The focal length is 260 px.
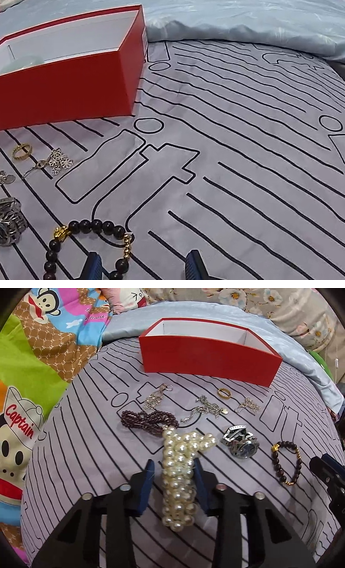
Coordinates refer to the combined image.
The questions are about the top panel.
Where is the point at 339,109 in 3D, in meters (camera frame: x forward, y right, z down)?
(0.247, 0.184, -0.044)

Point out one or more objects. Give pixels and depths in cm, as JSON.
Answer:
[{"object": "pale blue quilt", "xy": [247, 9], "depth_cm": 42.2}]

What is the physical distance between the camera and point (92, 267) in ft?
0.309

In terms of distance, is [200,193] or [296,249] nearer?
[296,249]

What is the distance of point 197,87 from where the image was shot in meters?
0.272

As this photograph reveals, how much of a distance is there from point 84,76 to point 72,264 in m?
0.151

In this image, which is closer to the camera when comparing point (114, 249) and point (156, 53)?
point (114, 249)

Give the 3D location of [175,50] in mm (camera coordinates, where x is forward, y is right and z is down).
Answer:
(347, 7, -123)

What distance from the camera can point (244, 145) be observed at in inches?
8.18

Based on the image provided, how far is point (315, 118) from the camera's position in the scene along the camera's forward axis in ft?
0.760

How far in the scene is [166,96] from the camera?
0.262 metres

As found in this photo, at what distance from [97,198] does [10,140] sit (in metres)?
0.134

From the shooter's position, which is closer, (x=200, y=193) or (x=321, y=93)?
(x=200, y=193)

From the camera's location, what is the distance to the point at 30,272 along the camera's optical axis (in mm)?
136

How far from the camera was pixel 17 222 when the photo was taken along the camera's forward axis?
156 mm

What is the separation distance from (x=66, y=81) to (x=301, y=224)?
0.215 m

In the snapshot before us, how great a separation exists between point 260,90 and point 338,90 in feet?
0.398

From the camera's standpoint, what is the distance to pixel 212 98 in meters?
0.257
